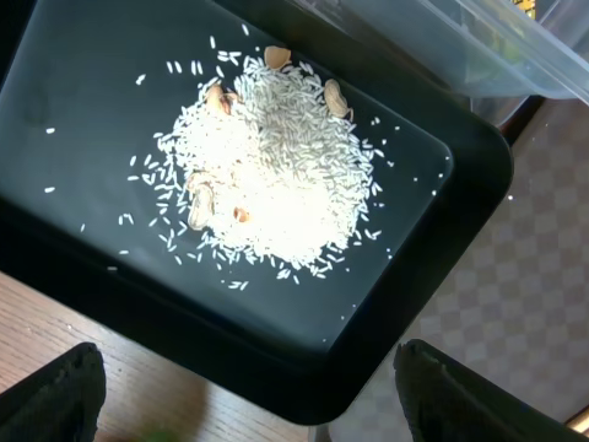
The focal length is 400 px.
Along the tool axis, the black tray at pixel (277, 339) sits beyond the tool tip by 12.5 cm.
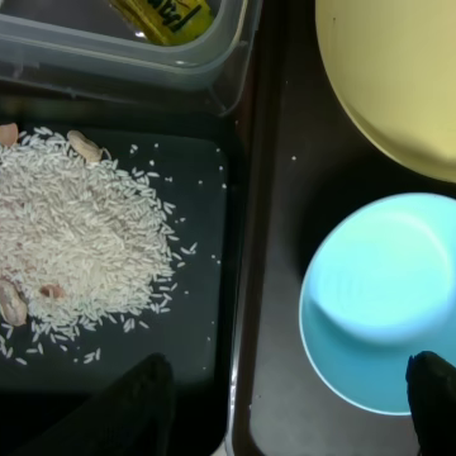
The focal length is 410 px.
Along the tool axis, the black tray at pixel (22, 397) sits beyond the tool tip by 10.1 cm.
